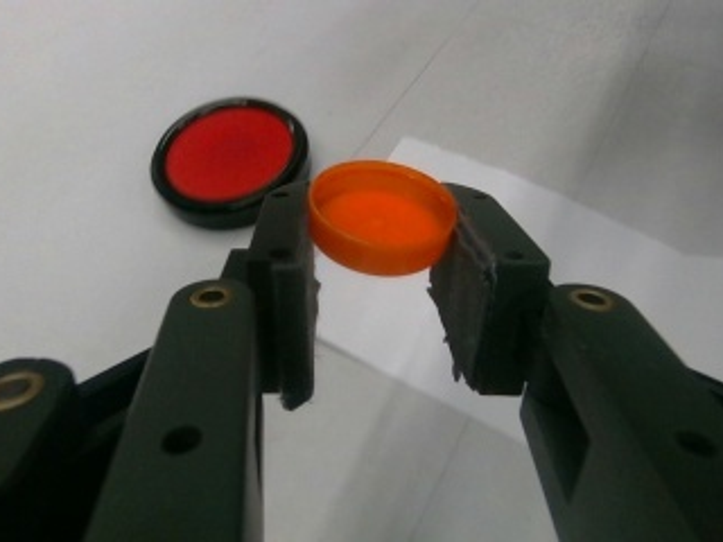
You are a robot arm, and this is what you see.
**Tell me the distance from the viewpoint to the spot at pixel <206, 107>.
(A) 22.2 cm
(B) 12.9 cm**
(A)

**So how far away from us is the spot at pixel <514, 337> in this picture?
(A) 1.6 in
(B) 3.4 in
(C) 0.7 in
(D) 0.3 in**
(B)

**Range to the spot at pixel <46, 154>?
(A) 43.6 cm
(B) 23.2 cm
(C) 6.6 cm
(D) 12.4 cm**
(B)

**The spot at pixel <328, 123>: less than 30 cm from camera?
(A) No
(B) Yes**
(B)

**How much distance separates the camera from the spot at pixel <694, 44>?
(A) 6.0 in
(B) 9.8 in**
(B)

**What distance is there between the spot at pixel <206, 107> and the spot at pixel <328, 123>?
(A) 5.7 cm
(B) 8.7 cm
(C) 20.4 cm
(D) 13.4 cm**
(A)

